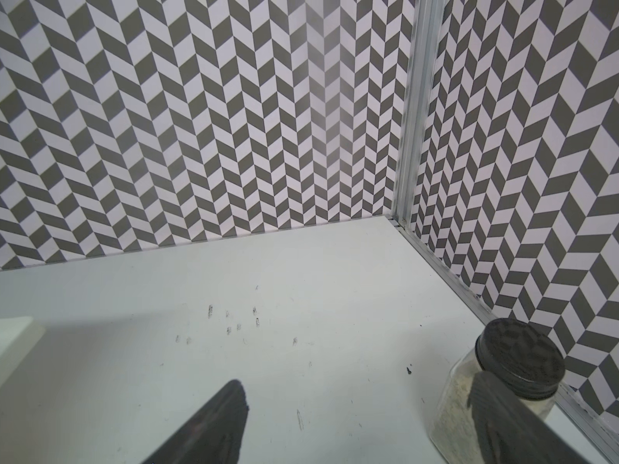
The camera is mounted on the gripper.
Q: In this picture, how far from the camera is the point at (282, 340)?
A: 0.306m
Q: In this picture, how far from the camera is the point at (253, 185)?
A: 0.488m
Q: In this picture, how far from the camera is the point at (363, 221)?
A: 0.555m
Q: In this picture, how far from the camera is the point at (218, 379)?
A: 0.269m
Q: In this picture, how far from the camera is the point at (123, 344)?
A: 0.306m
